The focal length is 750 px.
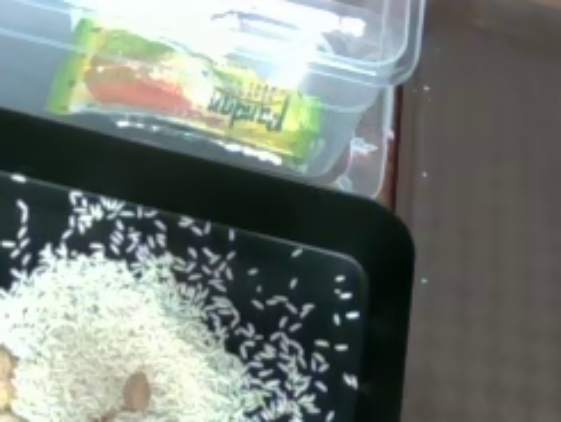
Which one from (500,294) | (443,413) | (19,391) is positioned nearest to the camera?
(19,391)

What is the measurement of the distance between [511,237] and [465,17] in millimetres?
156

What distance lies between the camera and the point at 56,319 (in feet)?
1.10

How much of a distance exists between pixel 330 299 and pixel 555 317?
0.401 feet

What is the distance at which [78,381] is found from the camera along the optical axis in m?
0.32

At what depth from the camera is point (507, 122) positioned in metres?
0.45

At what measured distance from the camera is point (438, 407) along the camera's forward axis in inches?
13.87

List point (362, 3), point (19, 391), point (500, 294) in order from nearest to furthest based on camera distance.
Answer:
point (19, 391) < point (500, 294) < point (362, 3)

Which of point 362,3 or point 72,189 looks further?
point 362,3

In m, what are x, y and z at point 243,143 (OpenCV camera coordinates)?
(-0.019, -0.034, 0.392)

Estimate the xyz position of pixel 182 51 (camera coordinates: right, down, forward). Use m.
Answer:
(-0.049, -0.078, 0.379)

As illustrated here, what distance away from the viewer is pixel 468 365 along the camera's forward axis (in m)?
0.37

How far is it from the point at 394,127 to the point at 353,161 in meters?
0.04

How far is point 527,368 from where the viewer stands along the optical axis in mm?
373

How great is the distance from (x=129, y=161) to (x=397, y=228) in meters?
0.13

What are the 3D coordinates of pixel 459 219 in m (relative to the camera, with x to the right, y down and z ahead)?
(0.098, 0.005, 0.410)

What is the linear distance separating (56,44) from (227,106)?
0.333ft

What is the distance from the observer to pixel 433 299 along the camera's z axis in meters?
0.38

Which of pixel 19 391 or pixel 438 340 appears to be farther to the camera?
pixel 438 340

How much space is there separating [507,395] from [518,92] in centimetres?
19.6

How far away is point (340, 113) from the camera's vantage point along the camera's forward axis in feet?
1.13

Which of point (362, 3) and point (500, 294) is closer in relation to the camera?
point (500, 294)

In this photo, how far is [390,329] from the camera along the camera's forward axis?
0.35 m
